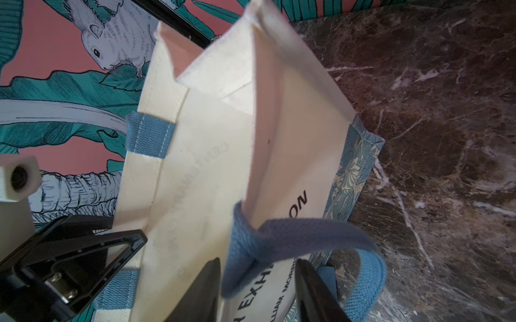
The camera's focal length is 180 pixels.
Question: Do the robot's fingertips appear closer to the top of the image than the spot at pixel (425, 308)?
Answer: yes

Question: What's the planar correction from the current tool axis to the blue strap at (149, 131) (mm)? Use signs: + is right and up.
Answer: (-106, 36)

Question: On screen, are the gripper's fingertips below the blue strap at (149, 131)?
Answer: yes

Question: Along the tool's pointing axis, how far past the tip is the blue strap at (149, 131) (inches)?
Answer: 4.3

